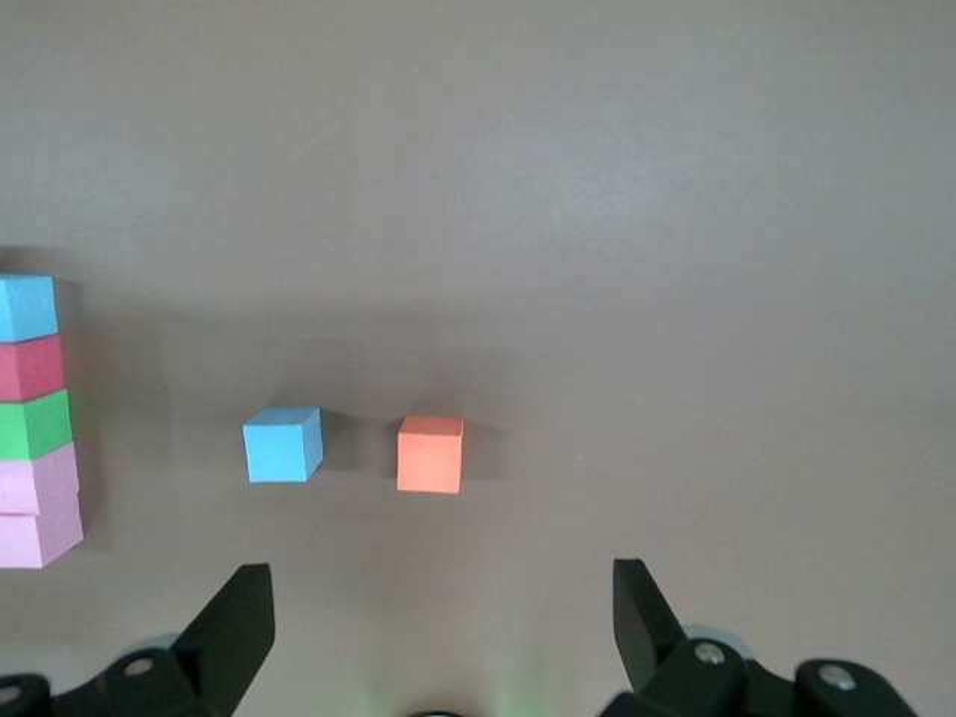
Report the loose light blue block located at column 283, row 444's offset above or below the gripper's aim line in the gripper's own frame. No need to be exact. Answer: Go 7 centimeters down.
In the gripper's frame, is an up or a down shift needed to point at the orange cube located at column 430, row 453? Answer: Move down.
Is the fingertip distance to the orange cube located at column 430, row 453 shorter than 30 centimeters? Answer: No
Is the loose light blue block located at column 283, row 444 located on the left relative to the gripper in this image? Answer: Yes
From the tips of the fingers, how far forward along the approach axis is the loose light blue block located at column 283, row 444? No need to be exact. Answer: I'd say 40 centimeters.
